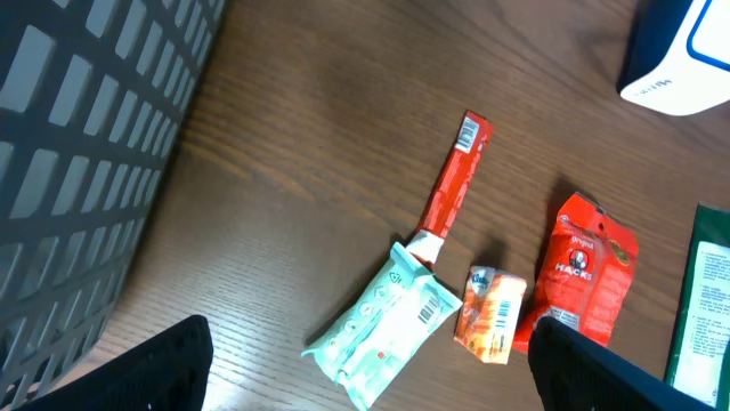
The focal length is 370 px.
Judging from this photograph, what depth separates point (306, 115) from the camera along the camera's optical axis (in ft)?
1.098

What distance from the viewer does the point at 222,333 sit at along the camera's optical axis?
324 millimetres

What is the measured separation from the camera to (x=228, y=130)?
324 mm

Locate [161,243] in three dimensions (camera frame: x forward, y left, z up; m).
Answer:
(0.316, 0.177, -0.032)

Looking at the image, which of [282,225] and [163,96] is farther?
[282,225]

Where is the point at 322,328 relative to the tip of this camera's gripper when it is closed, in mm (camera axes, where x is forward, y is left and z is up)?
(242, 40, -78)

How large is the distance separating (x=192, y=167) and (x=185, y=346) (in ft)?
0.868

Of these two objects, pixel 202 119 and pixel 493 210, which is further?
pixel 493 210

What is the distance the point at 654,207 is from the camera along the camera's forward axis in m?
0.392

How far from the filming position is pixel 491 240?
0.363 meters

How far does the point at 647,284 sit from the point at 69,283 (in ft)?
1.629

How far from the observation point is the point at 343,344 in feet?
1.038

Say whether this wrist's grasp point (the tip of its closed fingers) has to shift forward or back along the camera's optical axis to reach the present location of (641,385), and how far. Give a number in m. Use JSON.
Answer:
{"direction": "back", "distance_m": 0.035}

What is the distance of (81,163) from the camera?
15.9 cm

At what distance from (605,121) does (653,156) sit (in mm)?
69

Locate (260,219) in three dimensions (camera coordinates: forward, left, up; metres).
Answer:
(0.329, 0.095, -0.012)

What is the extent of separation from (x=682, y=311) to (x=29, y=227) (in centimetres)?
54.1

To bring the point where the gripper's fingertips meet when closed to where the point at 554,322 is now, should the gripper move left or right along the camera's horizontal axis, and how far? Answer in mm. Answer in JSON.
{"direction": "right", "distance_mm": 45}

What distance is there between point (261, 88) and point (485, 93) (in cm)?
21.2

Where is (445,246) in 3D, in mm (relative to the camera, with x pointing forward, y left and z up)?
(355, -74, -38)

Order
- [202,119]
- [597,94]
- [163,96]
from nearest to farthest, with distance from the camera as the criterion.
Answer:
[163,96], [202,119], [597,94]

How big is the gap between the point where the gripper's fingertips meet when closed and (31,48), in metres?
0.131

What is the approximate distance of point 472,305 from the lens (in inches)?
13.26

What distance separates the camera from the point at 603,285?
34.2 centimetres

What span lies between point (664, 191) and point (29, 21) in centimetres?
50.9

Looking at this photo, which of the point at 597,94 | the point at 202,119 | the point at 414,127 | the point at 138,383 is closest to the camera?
the point at 138,383
